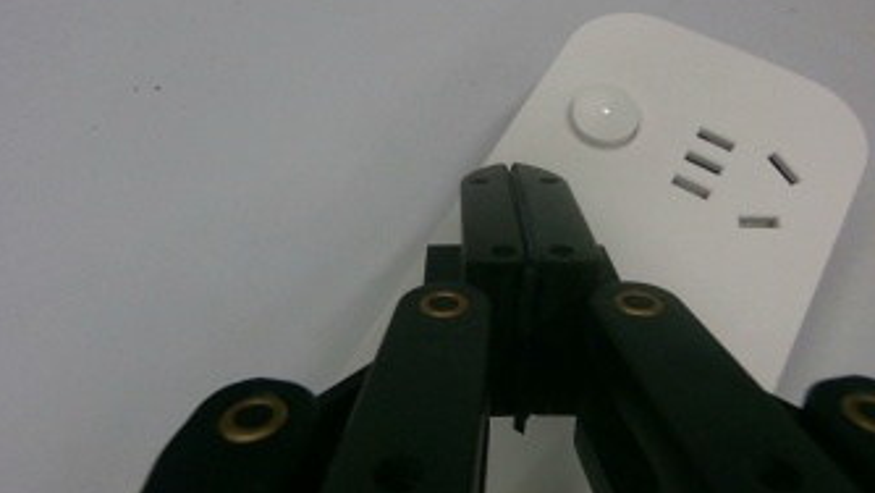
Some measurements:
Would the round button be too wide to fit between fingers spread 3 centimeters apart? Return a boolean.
False
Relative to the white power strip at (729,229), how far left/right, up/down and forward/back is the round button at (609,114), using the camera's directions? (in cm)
Left by 2.2 centimeters; up by 2.5 centimeters; forward by 1.0 centimeters
